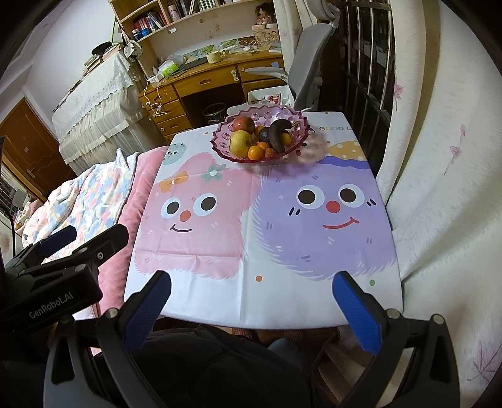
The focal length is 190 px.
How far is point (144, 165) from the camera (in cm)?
88.7
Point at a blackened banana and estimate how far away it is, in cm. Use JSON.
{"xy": [278, 132], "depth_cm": 46.8}
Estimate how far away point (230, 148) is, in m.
0.48
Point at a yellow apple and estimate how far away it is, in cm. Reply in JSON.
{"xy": [240, 143], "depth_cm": 46.4}
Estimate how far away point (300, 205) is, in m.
0.43
